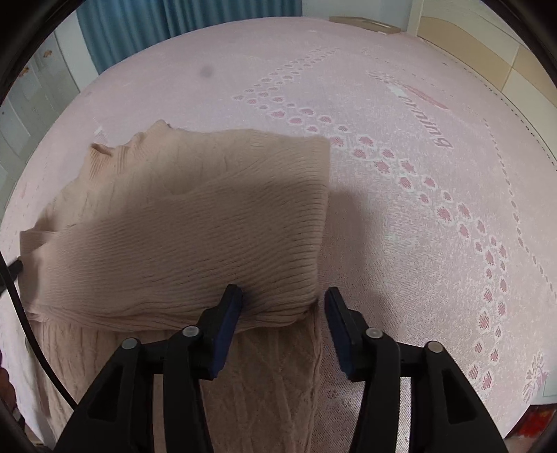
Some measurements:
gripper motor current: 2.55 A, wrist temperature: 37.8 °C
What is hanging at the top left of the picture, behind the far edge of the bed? It looks like a blue-teal curtain or draped fabric.
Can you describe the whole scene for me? A partly folded beige garment lies on a pale pink bedspread with a dotted floral pattern. Two black gripper fingers reach in from the bottom, close to the garment's edge. Behind the bed are a blue-teal curtain and pale panelled surfaces.
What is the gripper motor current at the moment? 2.55 A
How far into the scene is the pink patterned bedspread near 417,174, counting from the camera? 17.5 centimeters
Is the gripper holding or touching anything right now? It seems to be touching the beige garment.
